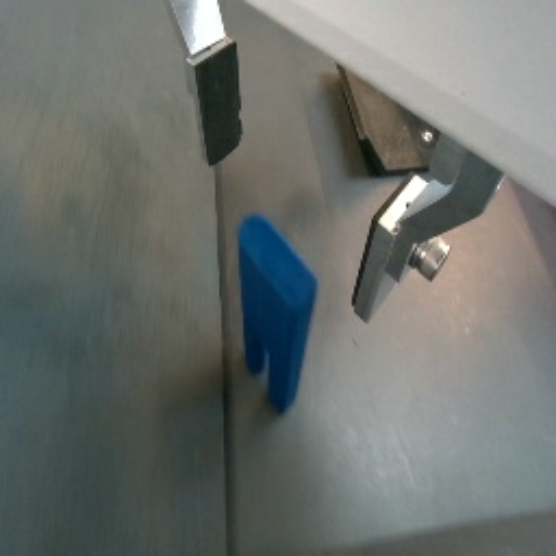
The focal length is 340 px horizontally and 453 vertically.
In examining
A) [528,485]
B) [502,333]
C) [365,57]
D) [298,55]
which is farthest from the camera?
[298,55]

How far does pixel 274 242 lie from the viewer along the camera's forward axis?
0.142 metres

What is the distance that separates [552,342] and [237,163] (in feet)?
0.863

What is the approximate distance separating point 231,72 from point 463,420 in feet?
0.670

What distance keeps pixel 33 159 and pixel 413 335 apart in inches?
9.57

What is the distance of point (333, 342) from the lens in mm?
234

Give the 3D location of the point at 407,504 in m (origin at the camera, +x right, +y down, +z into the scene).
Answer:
(0.077, 0.098, 0.192)

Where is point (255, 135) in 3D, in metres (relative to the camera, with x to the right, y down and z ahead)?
(-0.016, -0.101, 0.322)

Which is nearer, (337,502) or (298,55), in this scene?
(337,502)

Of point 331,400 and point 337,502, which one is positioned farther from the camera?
point 331,400

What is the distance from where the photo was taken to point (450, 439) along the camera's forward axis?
207 millimetres

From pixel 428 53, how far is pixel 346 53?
18 millimetres

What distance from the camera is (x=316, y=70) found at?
36.8 cm

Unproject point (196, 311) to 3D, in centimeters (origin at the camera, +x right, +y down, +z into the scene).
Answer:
(-4.8, 1.6, 21.5)

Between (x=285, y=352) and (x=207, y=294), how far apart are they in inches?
3.49

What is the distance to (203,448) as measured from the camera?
0.603ft

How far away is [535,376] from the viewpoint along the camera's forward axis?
22.5 centimetres

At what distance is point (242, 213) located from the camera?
0.281 metres

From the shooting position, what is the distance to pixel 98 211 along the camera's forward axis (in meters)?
0.188

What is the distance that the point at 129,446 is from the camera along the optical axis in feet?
0.510

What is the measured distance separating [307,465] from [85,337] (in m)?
0.132

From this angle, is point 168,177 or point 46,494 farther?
point 168,177

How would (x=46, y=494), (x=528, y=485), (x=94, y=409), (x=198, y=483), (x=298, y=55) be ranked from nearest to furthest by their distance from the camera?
(x=46, y=494)
(x=94, y=409)
(x=198, y=483)
(x=528, y=485)
(x=298, y=55)
